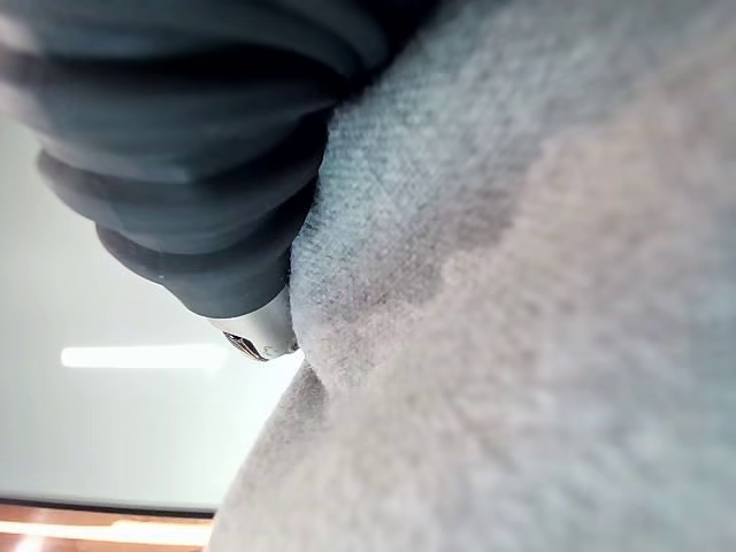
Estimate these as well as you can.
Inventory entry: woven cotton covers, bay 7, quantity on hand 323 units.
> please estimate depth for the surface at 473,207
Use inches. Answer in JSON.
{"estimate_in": 1.7}
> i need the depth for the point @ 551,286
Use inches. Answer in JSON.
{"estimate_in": 1.8}
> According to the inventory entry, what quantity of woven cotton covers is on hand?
The quantity on hand is 323 units.
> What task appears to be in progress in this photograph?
The task cannot be determined with confidence, because the camera is too close to the surface in front of it.
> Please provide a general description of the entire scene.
A pale grey, fabric-like surface fills most of the right side of the view at very close range, and much of it is out of focus. At the upper left is a dark, ribbed object with a light-coloured end piece. Behind them is a pale, smooth background with a bright white streak, and a reddish-brown area lies at the bottom left.
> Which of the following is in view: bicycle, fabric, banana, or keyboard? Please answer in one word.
Fabric
